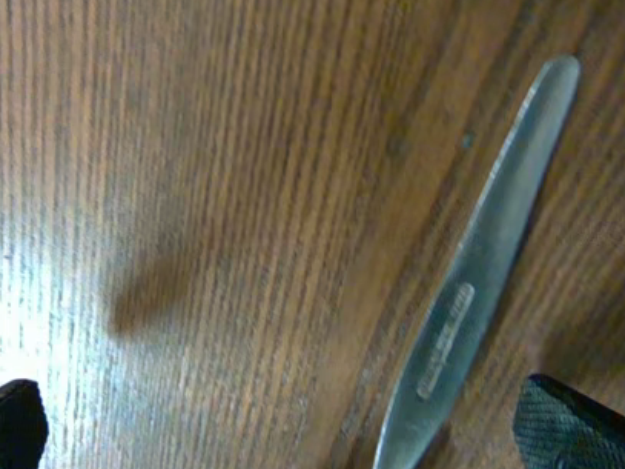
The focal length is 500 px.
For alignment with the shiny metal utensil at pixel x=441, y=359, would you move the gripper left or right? right
